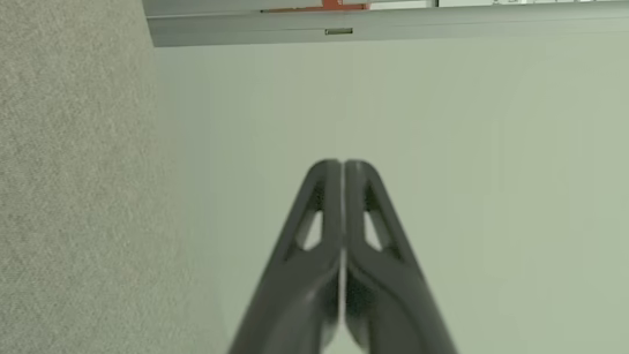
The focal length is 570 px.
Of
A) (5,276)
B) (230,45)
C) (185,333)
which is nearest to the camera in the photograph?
(5,276)

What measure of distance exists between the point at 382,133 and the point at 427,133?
61 mm

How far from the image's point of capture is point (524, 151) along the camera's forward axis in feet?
2.53

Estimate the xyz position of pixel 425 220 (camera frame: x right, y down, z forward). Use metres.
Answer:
(0.166, 0.064, 0.842)

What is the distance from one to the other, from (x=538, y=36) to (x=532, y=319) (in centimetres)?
50.0

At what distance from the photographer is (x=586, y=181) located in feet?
2.60

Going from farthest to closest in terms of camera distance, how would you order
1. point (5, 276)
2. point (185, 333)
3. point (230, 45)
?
point (230, 45), point (185, 333), point (5, 276)

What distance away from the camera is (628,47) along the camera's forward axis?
682 mm

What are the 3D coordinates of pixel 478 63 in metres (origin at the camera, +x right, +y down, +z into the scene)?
(0.208, -0.144, 0.706)

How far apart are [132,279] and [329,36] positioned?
45.3 cm

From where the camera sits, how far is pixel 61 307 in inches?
10.28

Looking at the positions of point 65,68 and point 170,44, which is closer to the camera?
point 65,68

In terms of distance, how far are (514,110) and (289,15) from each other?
0.32 m

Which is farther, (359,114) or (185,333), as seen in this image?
(359,114)

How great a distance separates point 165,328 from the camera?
38.2cm

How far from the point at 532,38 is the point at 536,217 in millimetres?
280

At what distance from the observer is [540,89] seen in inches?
28.37

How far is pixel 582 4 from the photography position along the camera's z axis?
0.66 meters

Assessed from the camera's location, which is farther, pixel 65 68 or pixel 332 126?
pixel 332 126

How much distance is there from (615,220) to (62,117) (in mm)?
801

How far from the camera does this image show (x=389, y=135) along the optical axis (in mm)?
769

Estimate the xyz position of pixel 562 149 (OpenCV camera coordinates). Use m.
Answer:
(0.340, -0.039, 0.766)

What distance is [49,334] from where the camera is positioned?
0.821 feet
